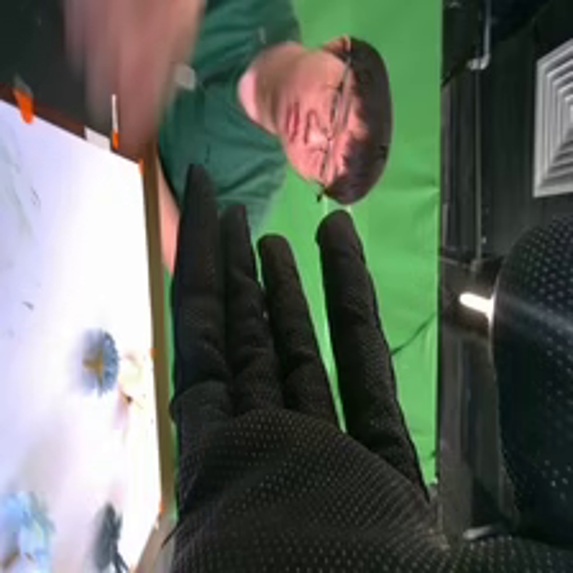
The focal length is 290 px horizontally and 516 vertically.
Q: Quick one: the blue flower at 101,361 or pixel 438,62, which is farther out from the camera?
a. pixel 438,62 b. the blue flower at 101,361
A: a
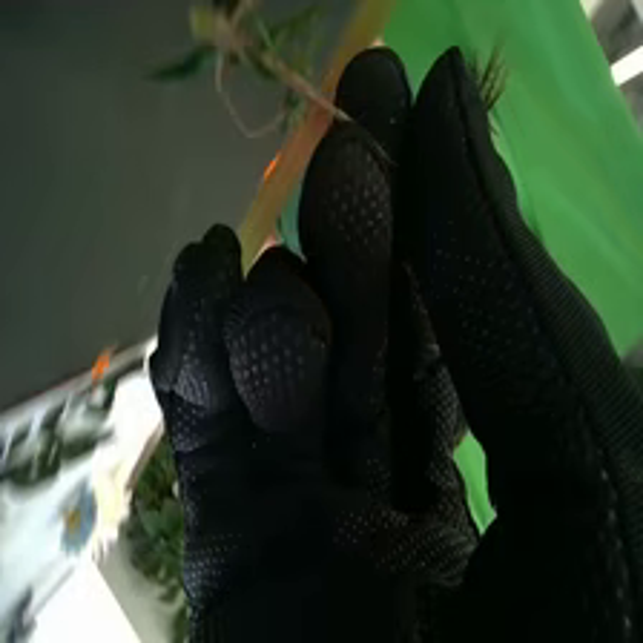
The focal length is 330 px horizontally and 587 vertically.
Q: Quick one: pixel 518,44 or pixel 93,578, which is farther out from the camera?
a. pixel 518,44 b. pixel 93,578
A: b
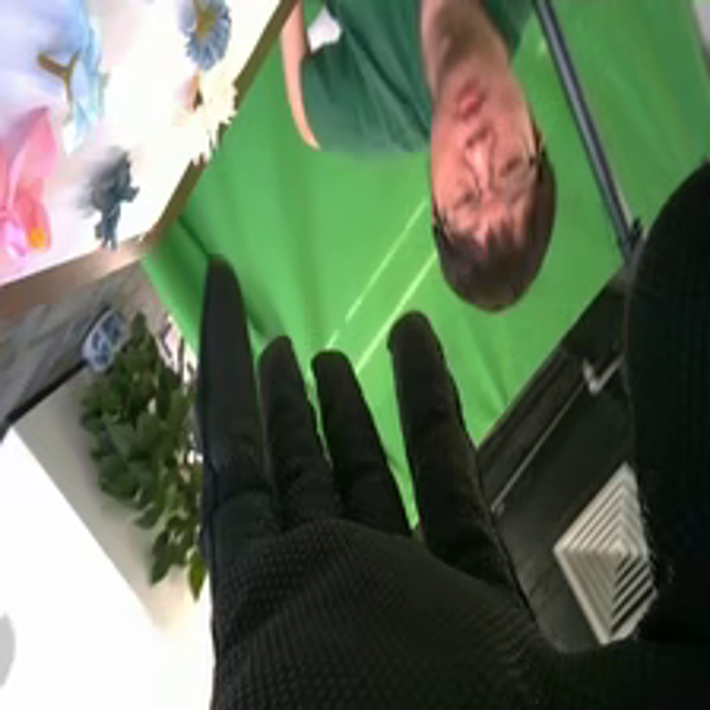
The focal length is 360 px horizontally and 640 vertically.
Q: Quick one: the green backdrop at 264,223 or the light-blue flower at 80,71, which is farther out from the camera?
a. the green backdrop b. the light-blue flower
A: a
